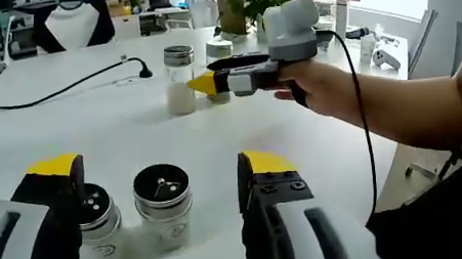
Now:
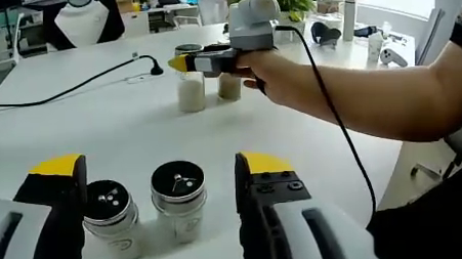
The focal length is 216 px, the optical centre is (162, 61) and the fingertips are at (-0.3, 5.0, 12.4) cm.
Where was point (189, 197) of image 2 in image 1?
[173, 201]
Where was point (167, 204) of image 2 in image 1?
[150, 209]
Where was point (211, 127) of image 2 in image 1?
[199, 130]
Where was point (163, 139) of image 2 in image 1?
[151, 142]
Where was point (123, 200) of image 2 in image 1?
[103, 204]
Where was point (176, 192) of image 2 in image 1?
[159, 197]
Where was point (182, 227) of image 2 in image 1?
[168, 233]
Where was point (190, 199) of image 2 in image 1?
[174, 203]
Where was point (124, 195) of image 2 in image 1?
[105, 199]
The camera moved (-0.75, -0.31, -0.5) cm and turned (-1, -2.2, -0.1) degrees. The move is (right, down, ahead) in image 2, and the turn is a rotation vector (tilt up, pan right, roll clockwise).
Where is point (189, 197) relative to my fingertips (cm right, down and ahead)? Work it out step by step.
Same point in image 1: (173, 201)
Lens distortion: too large to triangulate
Depth ~ 13.4 cm
Right of the camera ~ 1.9 cm
Down from the camera ~ 9.9 cm
Offset = (right, down, depth) - fingertips = (1.9, 9.9, 13.4) - (-0.3, 5.0, 12.4) = (2.2, 4.9, 1.0) cm
Between the fingers? no
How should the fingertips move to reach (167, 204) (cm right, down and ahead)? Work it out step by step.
Same point in image 1: (150, 209)
Lens distortion: too large to triangulate
Depth ~ 13.6 cm
Right of the camera ~ 0.4 cm
Down from the camera ~ 10.7 cm
Offset = (right, down, depth) - fingertips = (0.4, 10.7, 13.6) - (-0.3, 5.0, 12.4) = (0.7, 5.7, 1.2) cm
Between the fingers? no
